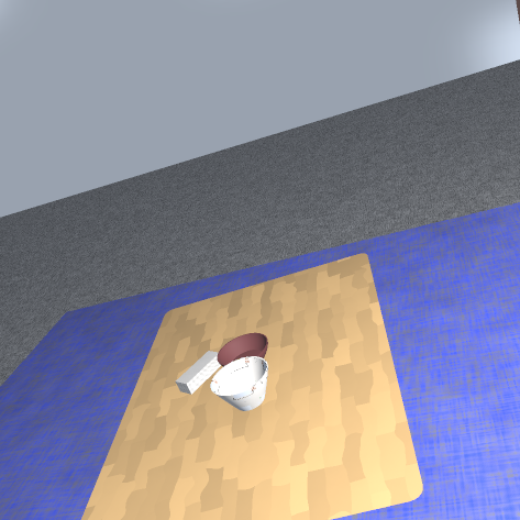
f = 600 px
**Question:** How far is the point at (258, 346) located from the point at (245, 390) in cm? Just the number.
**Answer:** 16.6

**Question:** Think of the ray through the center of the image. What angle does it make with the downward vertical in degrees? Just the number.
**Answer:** 68

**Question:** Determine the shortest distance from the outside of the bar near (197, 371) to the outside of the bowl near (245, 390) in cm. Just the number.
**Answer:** 7.7

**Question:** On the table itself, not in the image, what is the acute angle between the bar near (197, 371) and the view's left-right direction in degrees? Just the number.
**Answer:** 50

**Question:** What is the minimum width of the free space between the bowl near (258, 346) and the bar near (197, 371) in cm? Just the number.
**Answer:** 1.0

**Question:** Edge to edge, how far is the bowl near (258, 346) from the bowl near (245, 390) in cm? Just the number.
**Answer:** 1.8

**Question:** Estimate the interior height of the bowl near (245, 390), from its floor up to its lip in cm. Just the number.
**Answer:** 4.0

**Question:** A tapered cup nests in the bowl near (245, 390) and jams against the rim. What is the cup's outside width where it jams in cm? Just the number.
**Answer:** 8.1

